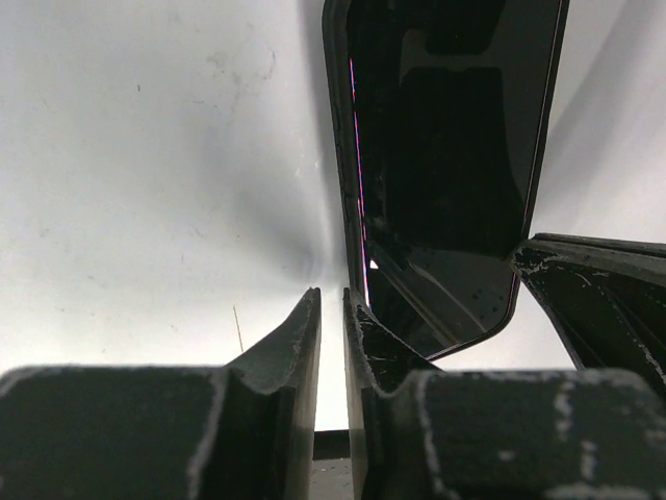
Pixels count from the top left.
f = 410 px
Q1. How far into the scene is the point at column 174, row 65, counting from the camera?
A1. I'd say 10.7 cm.

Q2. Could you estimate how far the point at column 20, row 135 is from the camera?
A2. Depth: 10.4 cm.

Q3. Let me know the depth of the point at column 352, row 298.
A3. Its depth is about 13.4 cm.

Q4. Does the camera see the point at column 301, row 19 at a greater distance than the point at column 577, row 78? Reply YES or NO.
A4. NO

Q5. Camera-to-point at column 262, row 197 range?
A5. It's about 13.1 cm away.

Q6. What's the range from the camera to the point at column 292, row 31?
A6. Estimated at 11.1 cm.

